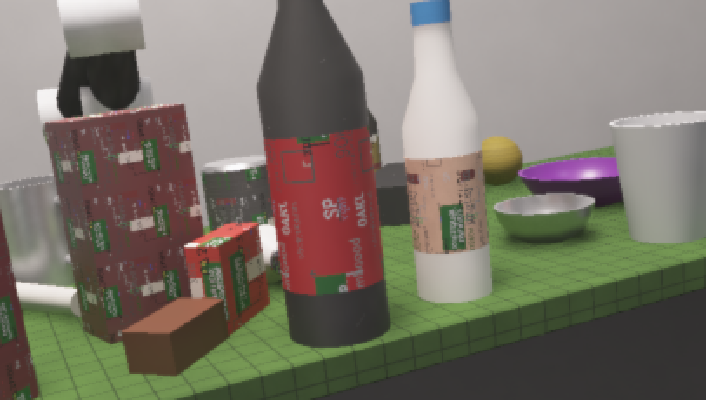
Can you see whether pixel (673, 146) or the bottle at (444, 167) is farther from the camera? Pixel (673, 146) is the more distant one.
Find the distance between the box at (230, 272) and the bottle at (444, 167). About 18cm apart.
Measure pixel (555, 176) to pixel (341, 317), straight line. 52cm or so.
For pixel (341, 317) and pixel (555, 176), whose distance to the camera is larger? Pixel (555, 176) is deeper.
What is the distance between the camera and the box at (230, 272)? 62cm or so.
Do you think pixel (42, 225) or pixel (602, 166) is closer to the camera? pixel (42, 225)
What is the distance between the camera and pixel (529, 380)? 270cm from the camera.
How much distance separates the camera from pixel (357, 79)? That's 56cm.
